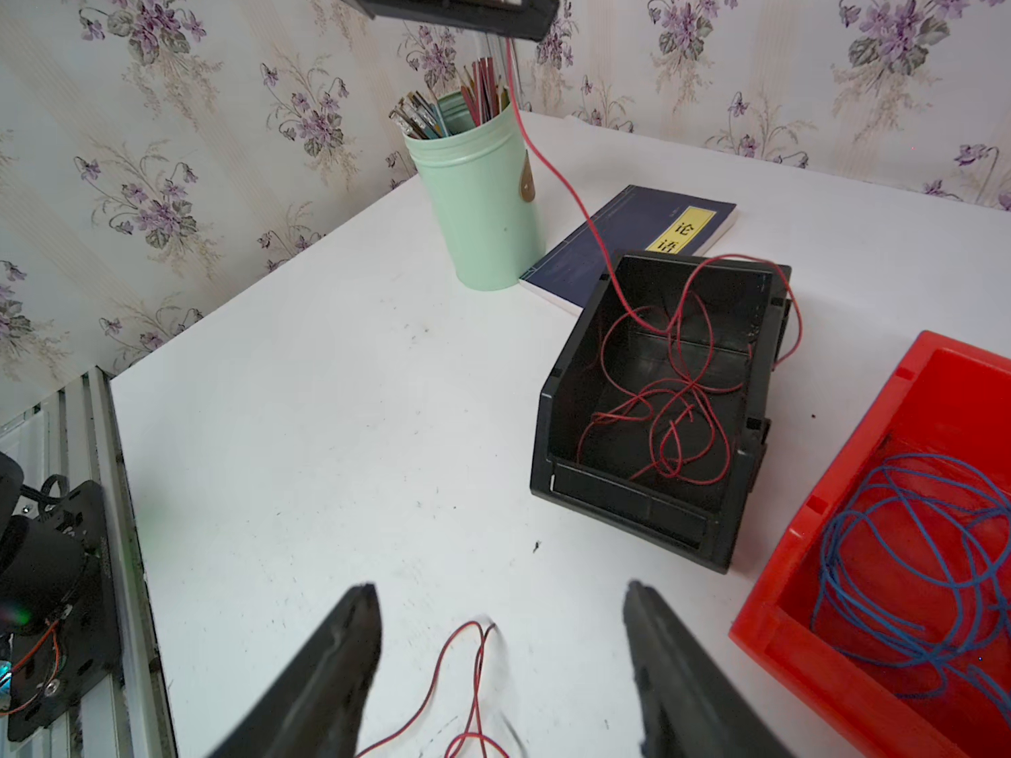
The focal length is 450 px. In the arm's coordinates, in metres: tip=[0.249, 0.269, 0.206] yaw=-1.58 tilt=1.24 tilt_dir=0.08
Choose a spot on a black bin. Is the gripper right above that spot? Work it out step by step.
Black bin: at (683, 515)
Going straight down, the gripper lands at: (591, 737)
Offset right in the image ~ 0.067 m
Offset up in the image ~ 0.087 m
Image right, in the arm's axes = (cos(yaw), sin(yaw)) = (cos(-1.58), sin(-1.58)) = (-0.009, -1.000)
Image up, in the arm's axes = (-sin(yaw), cos(yaw)) = (1.000, -0.009)
Move = offset right * image right + offset up * image up = 0.067 * (-0.009, -1.000) + 0.087 * (1.000, -0.009) = (0.086, -0.068) m
Goal = tip + move = (0.249, 0.269) + (0.086, -0.068) = (0.335, 0.201) m
Distance to move = sqrt(0.086**2 + (-0.068)**2) = 0.110 m
Lined up (within 0.02 m)? 0.110 >= 0.02, so no
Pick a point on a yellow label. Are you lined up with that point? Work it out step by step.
Yellow label: at (691, 221)
Going straight down, the gripper lands at: (591, 737)
Offset right in the image ~ 0.156 m
Offset up in the image ~ 0.375 m
Image right, in the arm's axes = (cos(yaw), sin(yaw)) = (cos(-1.58), sin(-1.58)) = (-0.009, -1.000)
Image up, in the arm's axes = (-sin(yaw), cos(yaw)) = (1.000, -0.009)
Move = offset right * image right + offset up * image up = 0.156 * (-0.009, -1.000) + 0.375 * (1.000, -0.009) = (0.374, -0.159) m
Goal = tip + move = (0.249, 0.269) + (0.374, -0.159) = (0.623, 0.110) m
Distance to move = sqrt(0.374**2 + (-0.159)**2) = 0.406 m
Lined up (within 0.02 m)? 0.406 >= 0.02, so no
